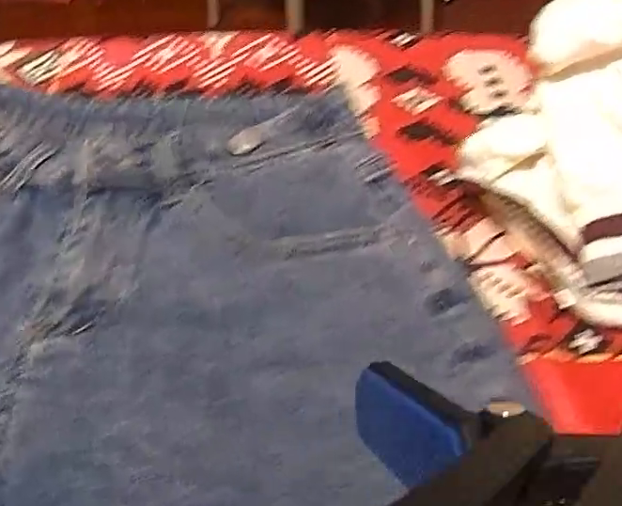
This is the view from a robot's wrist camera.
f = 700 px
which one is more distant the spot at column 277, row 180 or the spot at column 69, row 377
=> The spot at column 277, row 180
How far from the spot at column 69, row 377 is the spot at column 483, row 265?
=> Roughly 0.236 metres
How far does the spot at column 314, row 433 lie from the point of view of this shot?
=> Roughly 0.309 metres
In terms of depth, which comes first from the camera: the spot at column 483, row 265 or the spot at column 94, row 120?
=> The spot at column 483, row 265
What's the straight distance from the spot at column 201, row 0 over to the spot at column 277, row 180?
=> Roughly 1.366 metres
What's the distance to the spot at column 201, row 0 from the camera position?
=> Roughly 1.645 metres
